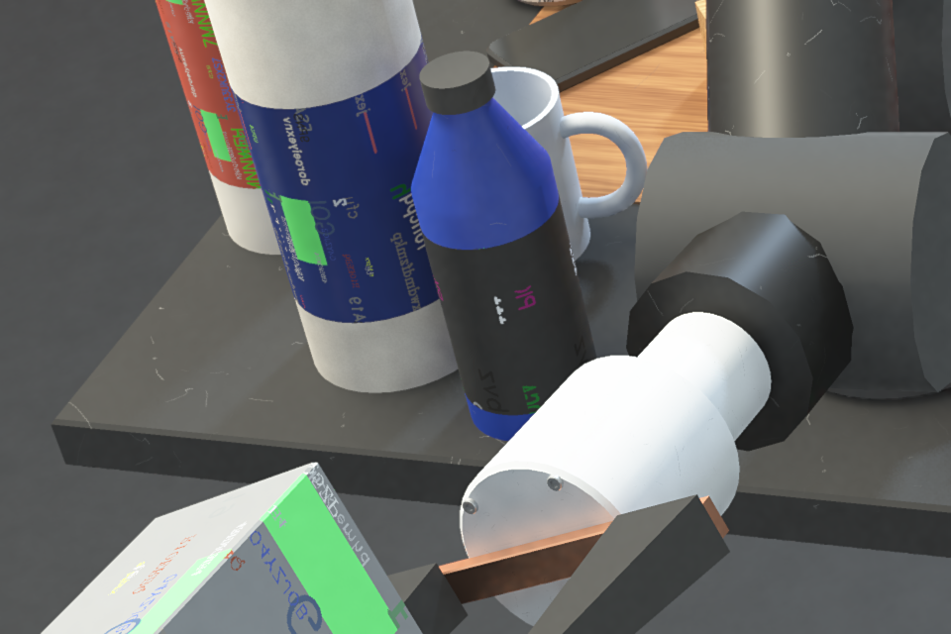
(1) Next: the spot at [792, 588] or the spot at [597, 122], which is closer to the camera?
Solution: The spot at [597, 122]
(2) How far is the spot at [458, 136] to the bottle near [496, 249]?
Solution: 0.05m
(3) Could you estimate how far the spot at [316, 233] is from the camera?
Solution: 1.26m
(4) Guess how far the spot at [589, 114] is from the lens.
Solution: 1.33m
(5) Can you tell how far the bottle near [496, 249] is from the camera?
Solution: 1.19m
(6) What's the distance to the spot at [394, 6] from the camera position?
Solution: 1.21m
(7) How far apart are the spot at [316, 233] and the spot at [589, 114] in real space, point to point?
Solution: 0.15m
(8) Please determine how far apart the spot at [597, 122] and the spot at [394, 6] are.
Solution: 0.15m
